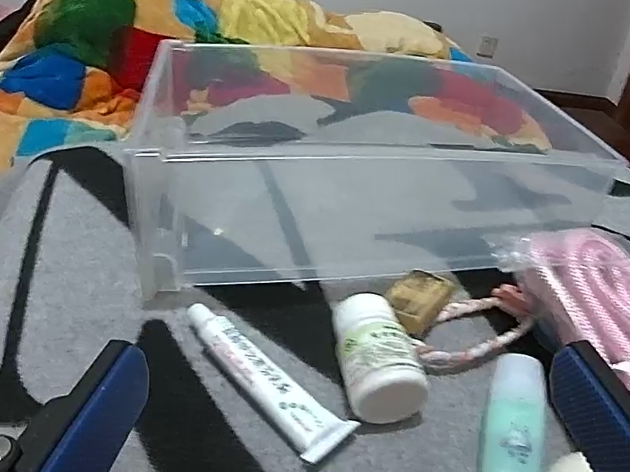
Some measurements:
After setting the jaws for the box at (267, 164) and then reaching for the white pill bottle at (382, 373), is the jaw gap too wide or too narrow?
Too wide

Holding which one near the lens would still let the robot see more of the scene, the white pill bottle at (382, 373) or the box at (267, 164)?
The white pill bottle

